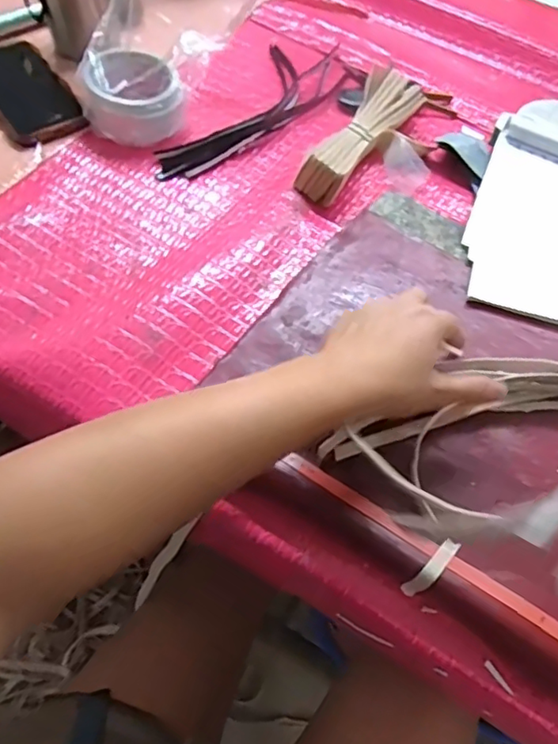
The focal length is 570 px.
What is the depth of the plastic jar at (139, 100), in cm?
59.5
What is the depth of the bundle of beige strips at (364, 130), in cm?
60.3
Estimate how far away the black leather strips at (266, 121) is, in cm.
63.2
